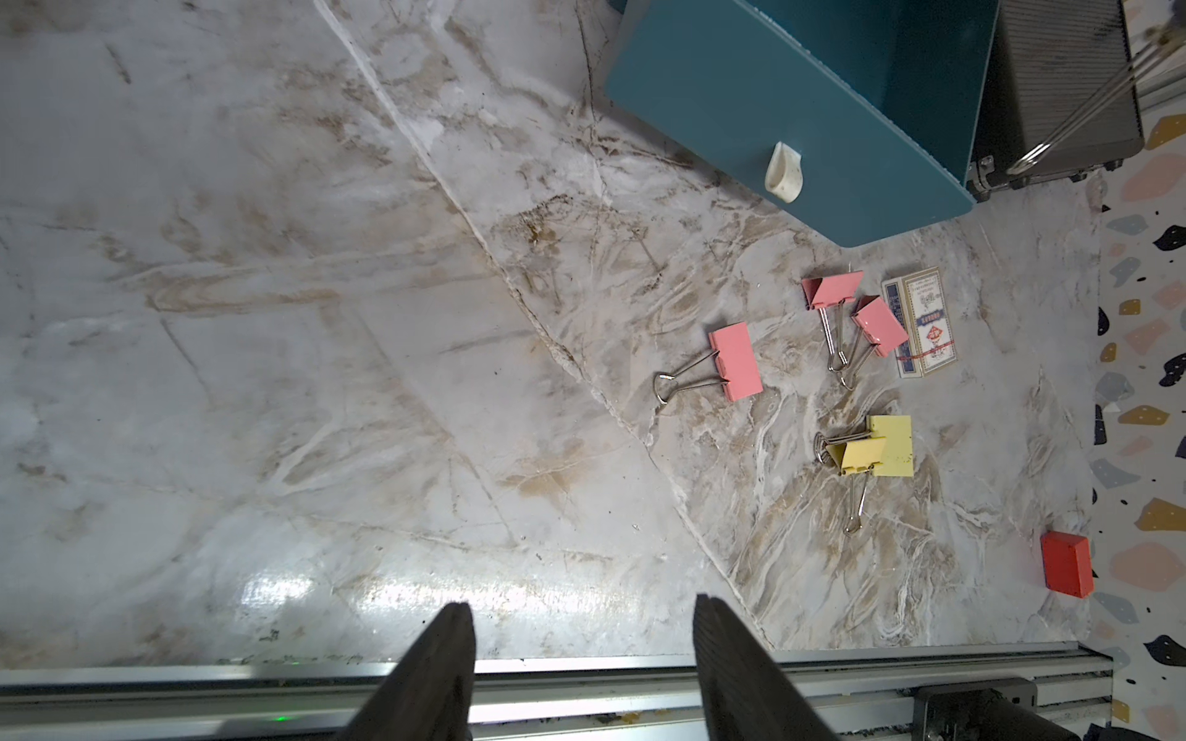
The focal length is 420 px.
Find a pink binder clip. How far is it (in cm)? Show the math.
Location: (739, 379)
Edge pixels: (652, 385), (755, 357)
Size in pixels = √((755 − 652)² + (385 − 357)²) = 107 px
Real size ≈ 8.0 cm
Depth = focal length × real size / size in pixels = 420 × 8.0 / 107 = 31.4 cm
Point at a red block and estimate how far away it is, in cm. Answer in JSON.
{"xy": [1064, 549], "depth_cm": 46.6}
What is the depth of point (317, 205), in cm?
21.7
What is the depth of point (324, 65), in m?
0.221
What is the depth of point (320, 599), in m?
0.212
